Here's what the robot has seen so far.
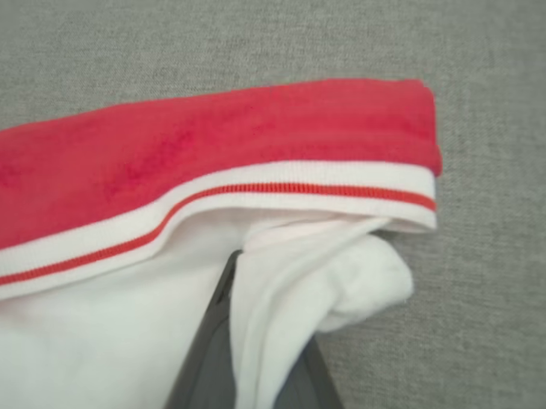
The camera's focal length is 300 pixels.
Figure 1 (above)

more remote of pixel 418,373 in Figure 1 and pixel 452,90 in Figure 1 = pixel 452,90 in Figure 1
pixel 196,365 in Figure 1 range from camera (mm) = 57
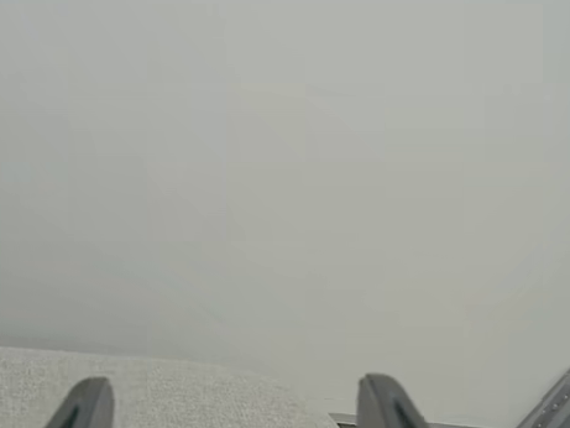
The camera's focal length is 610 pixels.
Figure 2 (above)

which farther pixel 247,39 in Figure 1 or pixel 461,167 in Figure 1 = pixel 247,39 in Figure 1
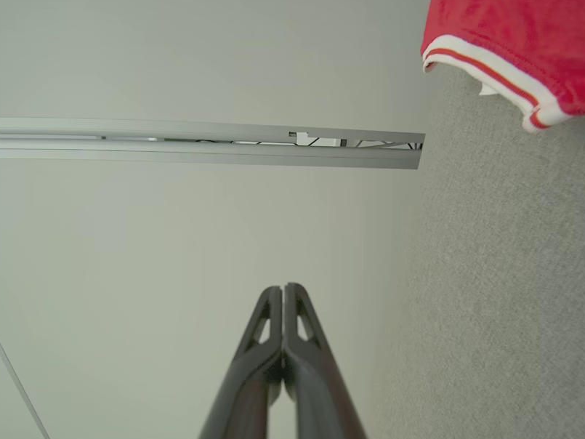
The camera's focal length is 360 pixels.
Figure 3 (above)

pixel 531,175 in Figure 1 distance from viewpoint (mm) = 99
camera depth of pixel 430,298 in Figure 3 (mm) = 318
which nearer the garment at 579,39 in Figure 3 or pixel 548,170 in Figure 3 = garment at 579,39 in Figure 3
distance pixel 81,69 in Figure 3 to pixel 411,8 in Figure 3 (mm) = 516
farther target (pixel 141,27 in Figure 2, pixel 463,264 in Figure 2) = pixel 463,264 in Figure 2
